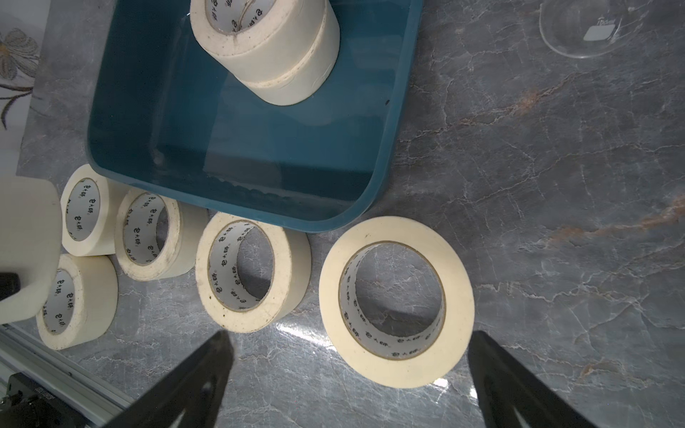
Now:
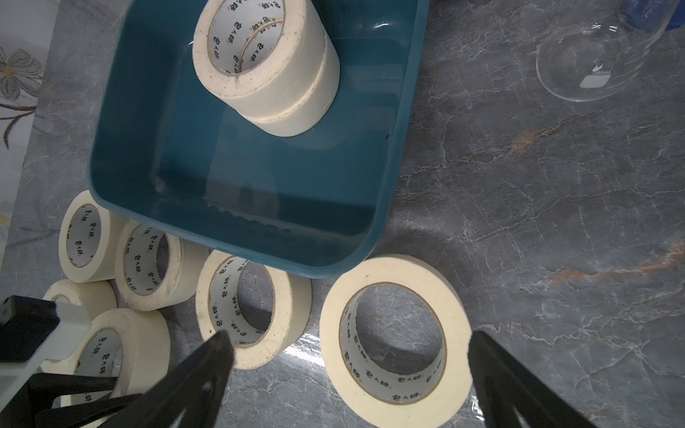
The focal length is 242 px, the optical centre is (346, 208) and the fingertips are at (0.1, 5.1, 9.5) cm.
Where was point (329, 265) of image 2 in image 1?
[326, 219]
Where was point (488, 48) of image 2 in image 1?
[490, 9]
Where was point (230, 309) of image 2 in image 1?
[230, 278]
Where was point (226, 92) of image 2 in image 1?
[224, 51]
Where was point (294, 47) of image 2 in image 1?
[294, 3]
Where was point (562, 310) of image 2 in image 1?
[562, 267]
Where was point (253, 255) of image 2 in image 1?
[252, 213]
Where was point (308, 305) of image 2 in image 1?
[308, 271]
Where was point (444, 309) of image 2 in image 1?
[444, 266]
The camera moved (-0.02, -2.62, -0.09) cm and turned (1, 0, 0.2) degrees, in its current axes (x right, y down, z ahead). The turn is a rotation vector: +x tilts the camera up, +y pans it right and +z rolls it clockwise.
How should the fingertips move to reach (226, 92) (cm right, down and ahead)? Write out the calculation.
Match in image 1: (224, 51)
Lens distortion: small, but non-square pixels can throw off triangulation
Estimated depth ≈ 20.2 cm
Right of the camera ≈ -10.1 cm
Down from the camera ≈ -9.1 cm
Offset = (right, down, depth) − fingertips = (-10.1, -9.1, 20.2) − (0.1, 5.1, 9.5) = (-10.2, -14.2, 10.7) cm
Is that point where the fingertips would close? no
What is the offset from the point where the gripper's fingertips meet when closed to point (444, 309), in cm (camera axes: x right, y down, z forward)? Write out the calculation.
Match in image 1: (444, 266)
Lens distortion: small, but non-square pixels can throw off triangulation
Estimated depth ≈ 16.8 cm
Right of the camera ≈ 6.8 cm
Down from the camera ≈ 6.6 cm
Offset = (right, down, depth) − fingertips = (6.8, 6.6, 16.8) − (0.1, 5.1, 9.5) = (6.7, 1.5, 7.3) cm
Is that point where the fingertips would close? no
